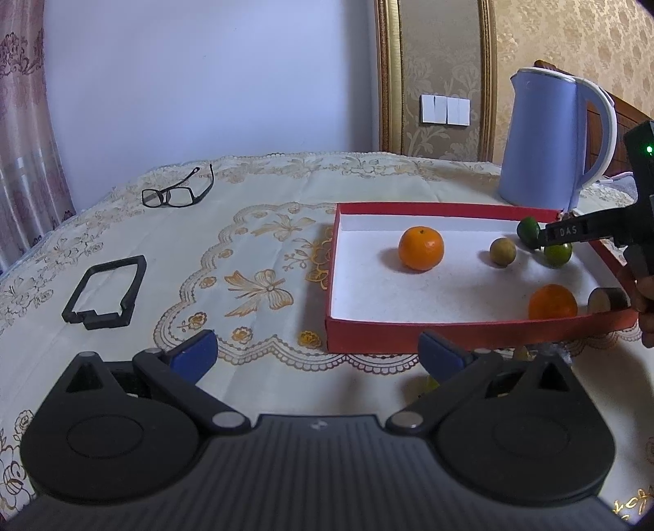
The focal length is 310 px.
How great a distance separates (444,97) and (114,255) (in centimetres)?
95.0

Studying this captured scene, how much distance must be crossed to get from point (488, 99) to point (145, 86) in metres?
1.156

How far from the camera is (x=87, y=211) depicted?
51.6 cm

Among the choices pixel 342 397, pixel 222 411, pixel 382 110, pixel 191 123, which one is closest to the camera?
pixel 222 411

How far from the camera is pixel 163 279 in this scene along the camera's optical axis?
296 millimetres

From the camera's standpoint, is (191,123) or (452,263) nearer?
(452,263)

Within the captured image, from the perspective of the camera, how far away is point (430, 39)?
27.77 inches

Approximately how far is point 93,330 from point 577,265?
20.83 inches

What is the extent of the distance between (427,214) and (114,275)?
1.243 ft

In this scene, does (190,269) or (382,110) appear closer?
(190,269)

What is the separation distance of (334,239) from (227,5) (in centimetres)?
94.7

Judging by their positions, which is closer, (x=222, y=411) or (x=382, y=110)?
(x=222, y=411)

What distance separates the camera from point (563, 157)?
330 millimetres

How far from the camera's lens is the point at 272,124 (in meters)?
0.922

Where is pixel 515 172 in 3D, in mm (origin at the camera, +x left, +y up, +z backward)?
(-318, 137, -401)

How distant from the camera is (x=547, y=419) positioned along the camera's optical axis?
0.159 ft

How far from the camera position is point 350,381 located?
18.7 centimetres

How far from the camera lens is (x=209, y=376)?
0.192 m

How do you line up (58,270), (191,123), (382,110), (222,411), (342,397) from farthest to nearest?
(191,123) > (382,110) > (58,270) > (342,397) > (222,411)

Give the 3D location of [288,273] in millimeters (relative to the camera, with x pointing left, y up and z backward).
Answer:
(28, -15, -290)

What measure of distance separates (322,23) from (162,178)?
67.9 centimetres

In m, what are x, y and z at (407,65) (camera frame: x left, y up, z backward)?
(-0.270, 0.577, -0.752)

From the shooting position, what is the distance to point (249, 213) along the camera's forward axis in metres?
0.422
